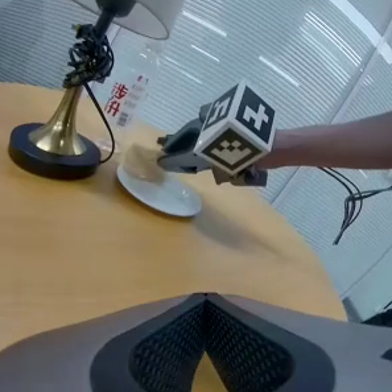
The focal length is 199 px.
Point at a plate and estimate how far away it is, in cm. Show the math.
Position in the image: (164, 197)
Opposite edges: (118, 169), (199, 209)
Size in pixels = sqrt((199 - 118)^2 + (209 - 169)^2) = 90 px
Physical size ≈ 15.2 cm
Depth = focal length * physical size / size in pixels = 199 * 15.2 / 90 = 33.6 cm
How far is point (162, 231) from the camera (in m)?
0.255
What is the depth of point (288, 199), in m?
1.030
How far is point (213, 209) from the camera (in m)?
0.402
